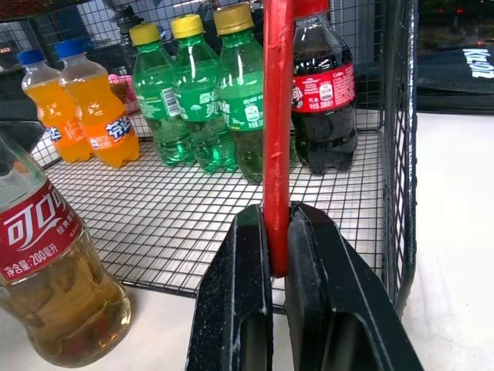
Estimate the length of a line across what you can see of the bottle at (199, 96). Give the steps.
True span ~ 16.3 cm
Edges: (184, 16), (214, 171)
Span in the image = sqrt((214 - 184)**2 + (171 - 16)**2) = 158 px
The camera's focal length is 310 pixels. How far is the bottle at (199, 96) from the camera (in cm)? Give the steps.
Distance = focal length * true span / span in the image = 310 * 16.3 / 158 = 32.0 cm
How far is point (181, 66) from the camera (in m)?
0.311
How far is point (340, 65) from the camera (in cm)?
25.8
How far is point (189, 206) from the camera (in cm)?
31.2
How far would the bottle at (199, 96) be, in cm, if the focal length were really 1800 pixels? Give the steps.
Distance = focal length * true span / span in the image = 1800 * 16.3 / 158 = 185.7 cm
